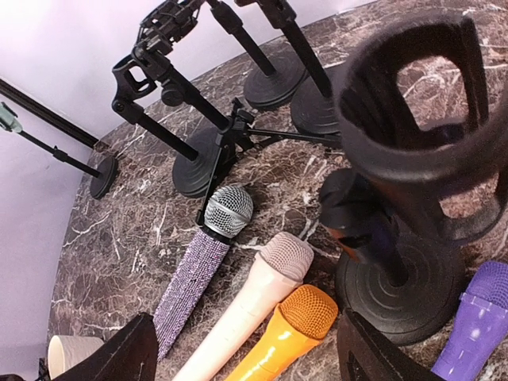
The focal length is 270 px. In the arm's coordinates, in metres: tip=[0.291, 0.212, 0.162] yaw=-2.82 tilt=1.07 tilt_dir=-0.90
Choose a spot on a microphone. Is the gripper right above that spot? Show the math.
Microphone: at (281, 265)
Where the gripper would land: (344, 326)
Gap right in the image ≈ -0.037 m
Gap up in the image ≈ 0.053 m
Image right, in the arm's axes = (cos(yaw), sin(yaw)) = (cos(-2.82), sin(-2.82)) = (-0.949, -0.316)
Image up, in the arm's axes = (-sin(yaw), cos(yaw)) = (0.316, -0.949)
Move = gap right × image right + gap up × image up = -0.037 × (-0.949, -0.316) + 0.053 × (0.316, -0.949) = (0.052, -0.039) m
New position = tip + move = (0.291, 0.212) + (0.052, -0.039) = (0.343, 0.173) m
Length of the move = √(0.052² + (-0.039)²) = 0.065 m
Lined up (within 0.02 m)? 0.065 ≥ 0.02, so no
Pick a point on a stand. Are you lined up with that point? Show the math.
Stand: at (401, 279)
Where the gripper would land: (344, 326)
Gap right in the image ≈ 0.055 m
Gap up in the image ≈ 0.026 m
Image right, in the arm's axes = (cos(yaw), sin(yaw)) = (cos(-2.82), sin(-2.82)) = (-0.949, -0.316)
Image up, in the arm's axes = (-sin(yaw), cos(yaw)) = (0.316, -0.949)
Move = gap right × image right + gap up × image up = 0.055 × (-0.949, -0.316) + 0.026 × (0.316, -0.949) = (-0.044, -0.042) m
New position = tip + move = (0.291, 0.212) + (-0.044, -0.042) = (0.247, 0.170) m
Length of the move = √((-0.044)² + (-0.042)²) = 0.061 m
Lined up (within 0.02 m)? 0.061 ≥ 0.02, so no
